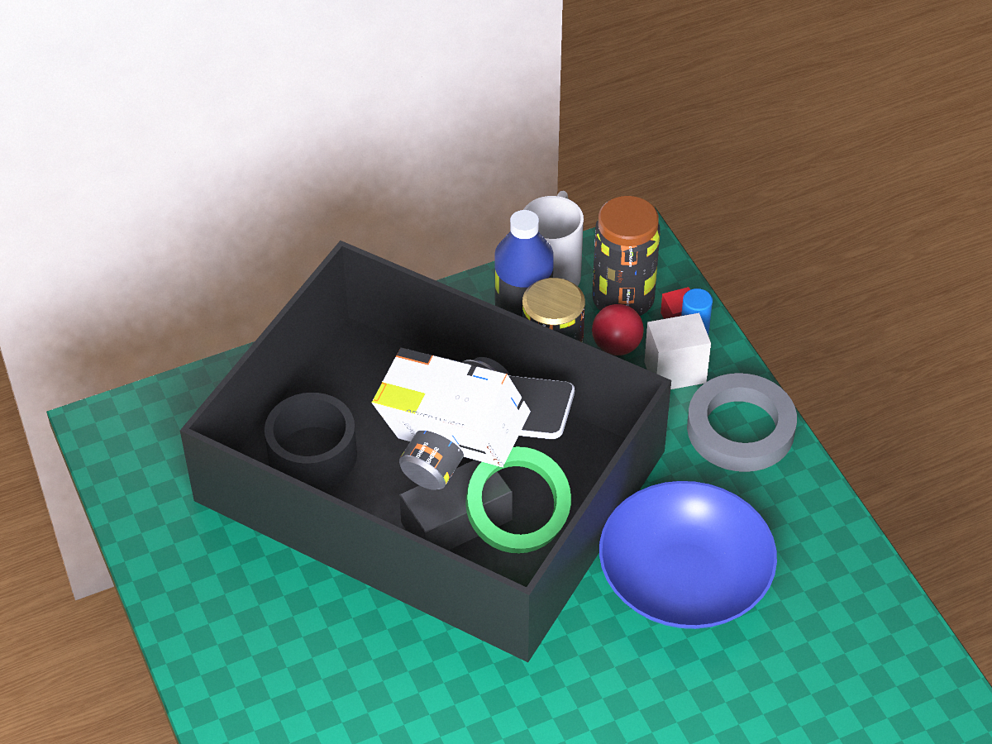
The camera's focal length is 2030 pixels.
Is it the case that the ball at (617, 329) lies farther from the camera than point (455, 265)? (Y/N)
N
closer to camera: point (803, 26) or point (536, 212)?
point (536, 212)
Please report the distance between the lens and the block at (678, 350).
about 2.17 m
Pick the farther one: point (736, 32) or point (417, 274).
point (736, 32)
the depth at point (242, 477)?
about 2.04 m
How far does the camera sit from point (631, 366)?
about 2.09 m
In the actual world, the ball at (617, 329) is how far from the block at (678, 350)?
about 0.08 m
